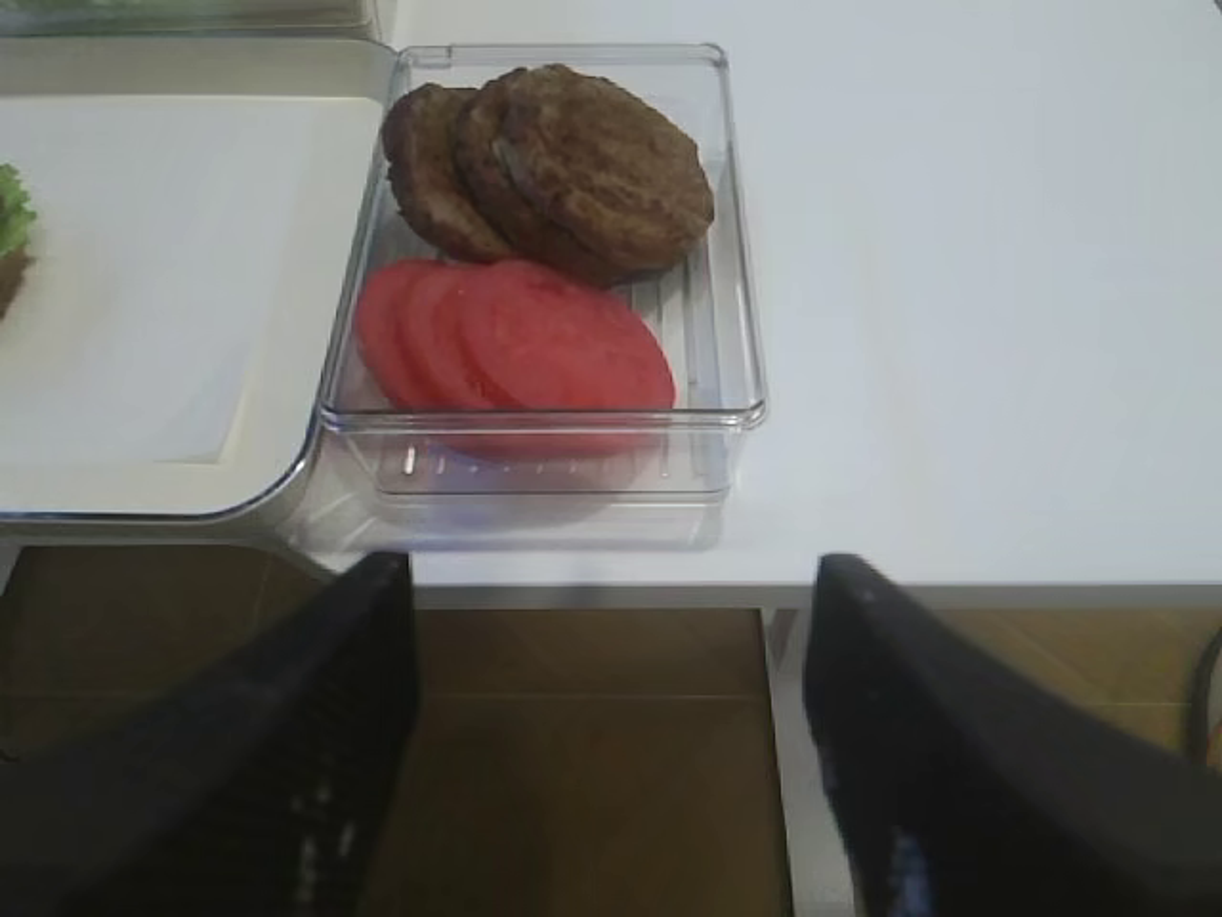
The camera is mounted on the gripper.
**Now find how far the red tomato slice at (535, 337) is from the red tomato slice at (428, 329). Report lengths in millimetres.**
36

